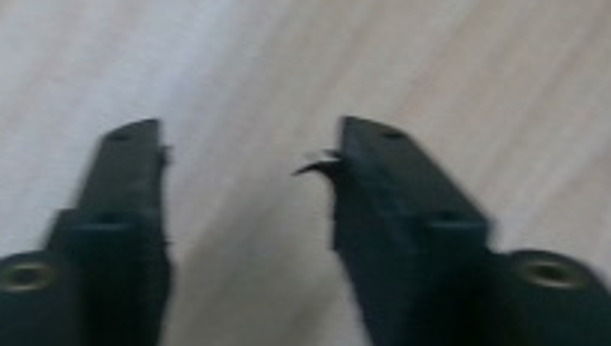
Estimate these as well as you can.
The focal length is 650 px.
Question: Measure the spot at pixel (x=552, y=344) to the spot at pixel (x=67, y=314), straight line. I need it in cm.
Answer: 4.8 centimeters.

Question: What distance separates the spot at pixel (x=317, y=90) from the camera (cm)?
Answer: 13.6 centimeters.

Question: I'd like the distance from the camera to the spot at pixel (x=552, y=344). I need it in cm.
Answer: 6.6 centimeters.

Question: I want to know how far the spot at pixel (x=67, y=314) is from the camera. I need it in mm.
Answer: 64 millimeters.

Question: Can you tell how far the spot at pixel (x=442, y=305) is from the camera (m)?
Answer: 0.079 meters.

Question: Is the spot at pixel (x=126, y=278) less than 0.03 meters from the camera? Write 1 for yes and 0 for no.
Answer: 0

